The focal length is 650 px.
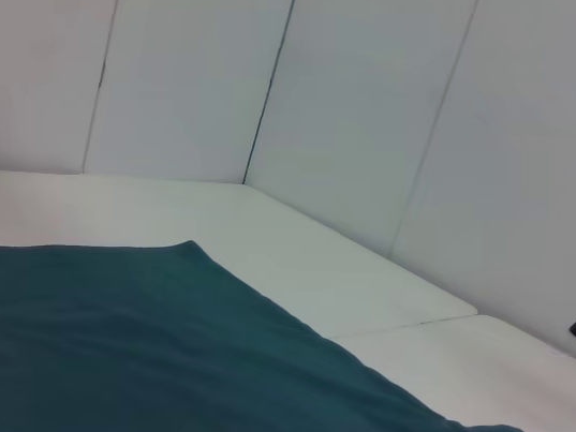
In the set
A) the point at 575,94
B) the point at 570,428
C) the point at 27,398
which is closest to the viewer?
the point at 27,398

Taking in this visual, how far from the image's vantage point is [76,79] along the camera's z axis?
101.4 cm

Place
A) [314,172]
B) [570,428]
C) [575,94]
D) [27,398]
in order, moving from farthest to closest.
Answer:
[314,172], [575,94], [570,428], [27,398]

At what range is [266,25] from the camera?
122.2 cm

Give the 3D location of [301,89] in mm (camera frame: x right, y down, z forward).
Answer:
(27, -242, 1243)

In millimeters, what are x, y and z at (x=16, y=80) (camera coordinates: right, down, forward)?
(-399, -199, 953)

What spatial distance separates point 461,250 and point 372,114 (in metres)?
0.28

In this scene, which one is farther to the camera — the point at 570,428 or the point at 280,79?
the point at 280,79

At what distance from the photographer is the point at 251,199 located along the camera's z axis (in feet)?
4.11

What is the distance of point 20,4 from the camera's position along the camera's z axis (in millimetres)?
916

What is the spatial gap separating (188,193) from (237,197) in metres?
0.11

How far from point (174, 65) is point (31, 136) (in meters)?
0.27

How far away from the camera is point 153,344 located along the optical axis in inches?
23.73

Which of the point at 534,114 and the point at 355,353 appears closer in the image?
the point at 355,353

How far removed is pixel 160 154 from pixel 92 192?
20.0 cm

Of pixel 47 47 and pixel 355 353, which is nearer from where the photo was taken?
pixel 355 353

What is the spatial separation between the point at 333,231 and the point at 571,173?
0.43 m

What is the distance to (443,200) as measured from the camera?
1.05m

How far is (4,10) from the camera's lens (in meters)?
0.90

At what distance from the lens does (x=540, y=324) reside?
0.95 metres

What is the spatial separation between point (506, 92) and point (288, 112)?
442 millimetres

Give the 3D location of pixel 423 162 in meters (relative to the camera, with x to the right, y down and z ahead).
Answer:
(0.218, -0.087, 1.067)

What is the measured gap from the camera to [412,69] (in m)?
1.07
